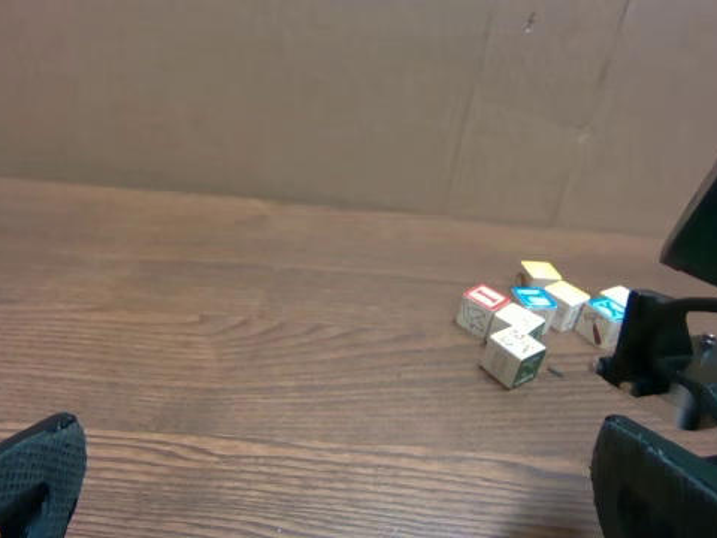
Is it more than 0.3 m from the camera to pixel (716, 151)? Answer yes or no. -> yes
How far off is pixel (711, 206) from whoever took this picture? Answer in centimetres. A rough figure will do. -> 13 cm
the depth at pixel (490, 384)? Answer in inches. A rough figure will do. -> 14 in
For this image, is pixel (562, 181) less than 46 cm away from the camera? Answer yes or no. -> no
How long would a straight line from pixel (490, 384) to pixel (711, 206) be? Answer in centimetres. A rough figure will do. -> 26 cm
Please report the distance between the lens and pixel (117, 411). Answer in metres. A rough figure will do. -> 0.30 m
